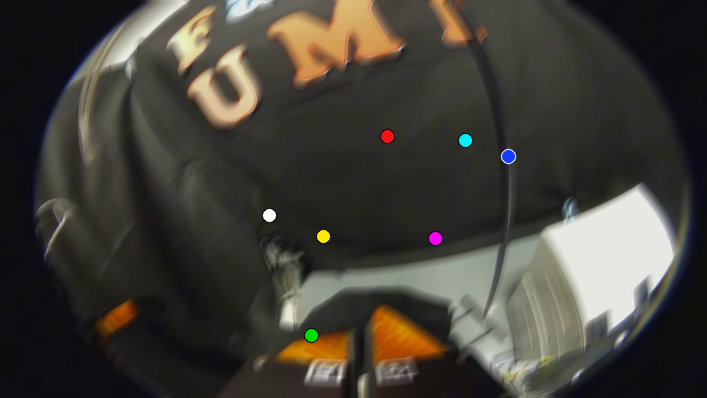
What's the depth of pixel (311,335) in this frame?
3.6in
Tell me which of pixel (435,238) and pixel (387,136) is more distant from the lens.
Pixel (435,238)
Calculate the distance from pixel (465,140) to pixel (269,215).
39.6in
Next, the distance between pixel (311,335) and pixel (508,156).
13.6in
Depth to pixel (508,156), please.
10.4in
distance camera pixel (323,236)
44.1in
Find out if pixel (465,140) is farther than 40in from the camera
No
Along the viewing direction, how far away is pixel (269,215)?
42.8in
